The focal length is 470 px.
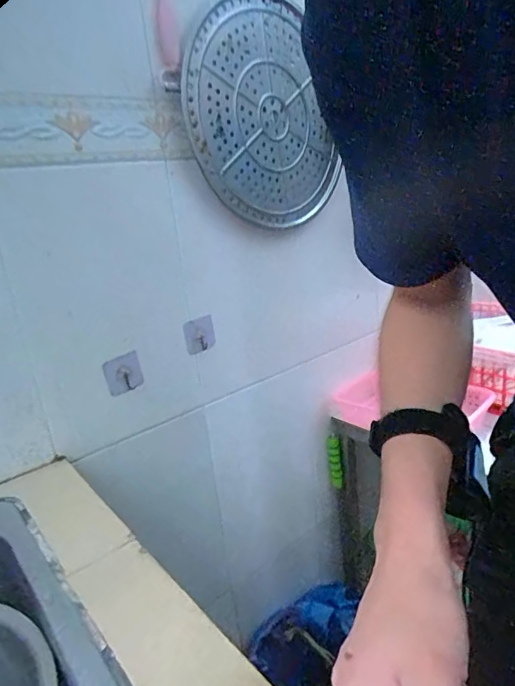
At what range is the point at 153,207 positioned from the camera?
70.8 centimetres

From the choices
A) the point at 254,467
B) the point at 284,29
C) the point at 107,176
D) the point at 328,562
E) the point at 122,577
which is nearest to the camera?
the point at 122,577

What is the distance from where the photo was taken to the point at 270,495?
3.204 feet

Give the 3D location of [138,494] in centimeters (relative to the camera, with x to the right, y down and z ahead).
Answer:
(-19.5, 24.9, 77.8)

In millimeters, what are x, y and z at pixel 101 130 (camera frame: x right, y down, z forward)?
(-212, -289, 640)

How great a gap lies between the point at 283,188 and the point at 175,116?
0.23 m

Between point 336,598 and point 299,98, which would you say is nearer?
point 299,98

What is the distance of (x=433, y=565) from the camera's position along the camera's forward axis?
0.28 metres

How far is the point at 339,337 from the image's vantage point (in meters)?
1.04

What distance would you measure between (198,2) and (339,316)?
0.62 meters

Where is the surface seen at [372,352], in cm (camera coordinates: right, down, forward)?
(26.3, 2.1, 108.3)

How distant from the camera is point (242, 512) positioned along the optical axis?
0.94 metres

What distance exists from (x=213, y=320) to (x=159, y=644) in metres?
0.51

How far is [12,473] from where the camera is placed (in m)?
0.63

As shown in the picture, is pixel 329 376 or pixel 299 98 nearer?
pixel 299 98

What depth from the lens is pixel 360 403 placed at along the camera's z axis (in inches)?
42.53

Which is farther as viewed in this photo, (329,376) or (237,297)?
(329,376)

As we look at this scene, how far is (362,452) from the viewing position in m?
1.09

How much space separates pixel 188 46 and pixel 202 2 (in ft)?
0.23

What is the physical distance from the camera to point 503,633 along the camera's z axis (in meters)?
0.33

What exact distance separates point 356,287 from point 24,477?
73.6cm

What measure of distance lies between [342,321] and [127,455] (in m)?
0.54

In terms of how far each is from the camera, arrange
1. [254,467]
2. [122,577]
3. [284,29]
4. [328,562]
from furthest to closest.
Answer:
[328,562]
[254,467]
[284,29]
[122,577]
